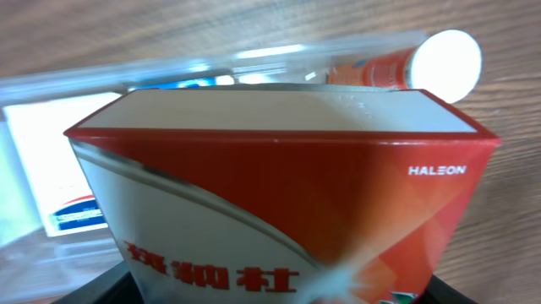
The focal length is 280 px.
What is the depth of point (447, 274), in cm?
33.6
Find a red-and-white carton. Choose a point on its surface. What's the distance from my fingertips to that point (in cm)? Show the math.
Where the fingertips would meet: pixel (268, 249), depth ≈ 9.5 cm
Red-and-white carton: pixel (279, 194), depth ≈ 4.9 cm
Ahead = object depth - fingertip depth = 4.9 - 9.5 = -4.6 cm
Right of the fingertips ≈ 0.2 cm
Down from the fingertips ≈ -2.6 cm
Straight-line distance = √(ahead² + right² + down²) = √((-4.6)² + 0.2² + (-2.6)²) = 5.3 cm
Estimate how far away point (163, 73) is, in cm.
24.5
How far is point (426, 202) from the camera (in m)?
0.05
